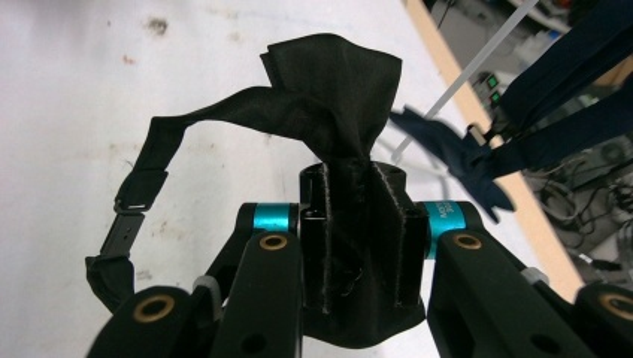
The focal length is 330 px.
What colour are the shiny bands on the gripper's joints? The shiny bands are teal blue.
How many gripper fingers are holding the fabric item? Two gripper fingers are holding it, one on each side.
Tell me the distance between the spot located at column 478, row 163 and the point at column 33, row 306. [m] 0.252
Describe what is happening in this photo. A gripper is pinching a black bow tie with an adjustable strap above a white, slightly stained surface. To the right, another dark bow tie or similar piece of fabric hangs near a thin white rod. Beyond the surface's edge, there are cables and equipment in the background.
